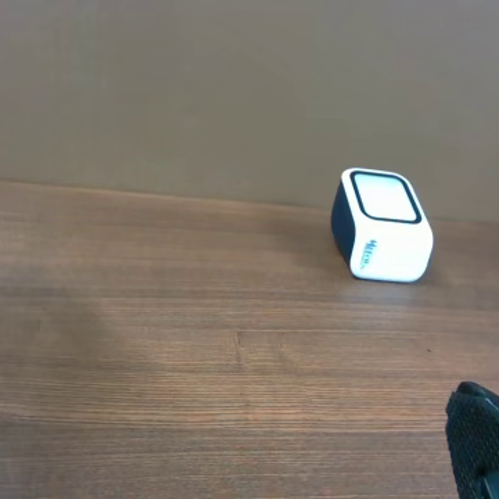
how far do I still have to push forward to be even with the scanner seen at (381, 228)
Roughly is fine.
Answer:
372 millimeters
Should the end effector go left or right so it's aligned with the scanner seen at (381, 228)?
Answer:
right
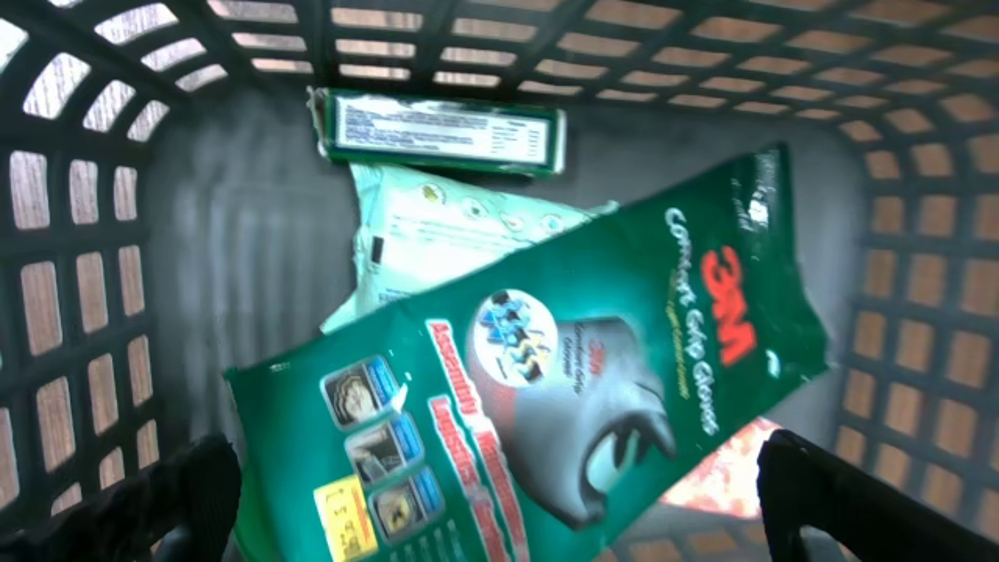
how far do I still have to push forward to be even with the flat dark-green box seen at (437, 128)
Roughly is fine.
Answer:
132 millimeters
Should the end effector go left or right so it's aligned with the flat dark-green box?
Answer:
left
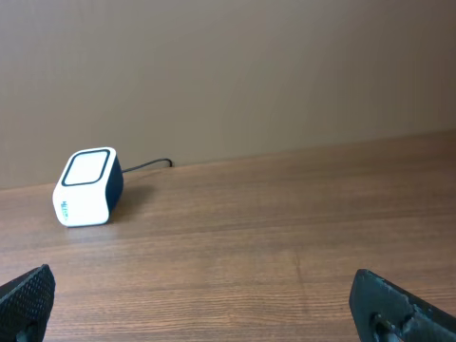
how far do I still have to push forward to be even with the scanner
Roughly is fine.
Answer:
354 millimeters
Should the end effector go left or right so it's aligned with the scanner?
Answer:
left
